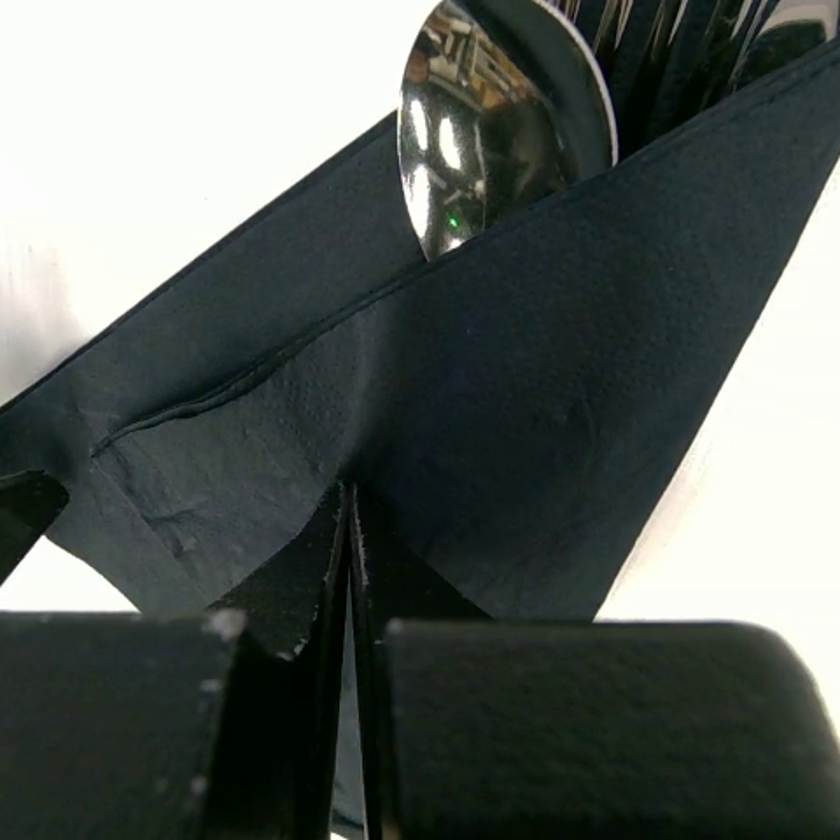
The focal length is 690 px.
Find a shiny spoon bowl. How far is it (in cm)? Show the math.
Position in the image: (504, 112)
Edges: (398, 149), (592, 52)
Apparent size = √((592 − 398)² + (149 − 52)²) = 217 px
Physical size ≈ 3.1 cm
Distance = focal length × physical size / apparent size = 690 × 3.1 / 217 = 9.9 cm
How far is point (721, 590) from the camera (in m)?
0.131
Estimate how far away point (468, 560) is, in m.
0.144
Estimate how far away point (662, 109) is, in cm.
9.9
